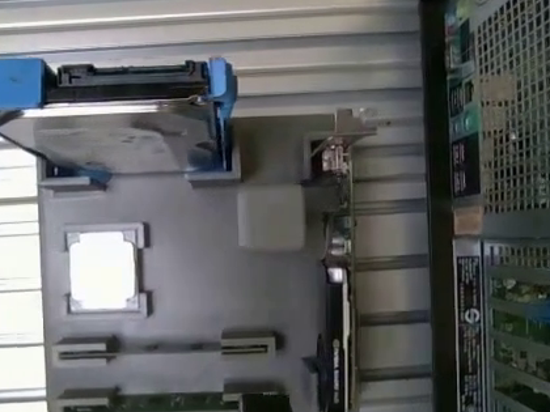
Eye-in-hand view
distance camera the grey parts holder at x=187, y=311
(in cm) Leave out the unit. 34.7
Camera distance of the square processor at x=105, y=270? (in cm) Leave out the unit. 33.1
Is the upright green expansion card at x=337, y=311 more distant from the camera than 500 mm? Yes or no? no
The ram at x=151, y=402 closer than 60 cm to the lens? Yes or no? yes
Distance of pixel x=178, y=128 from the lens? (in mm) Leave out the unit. 239
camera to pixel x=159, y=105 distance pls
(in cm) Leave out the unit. 21.2
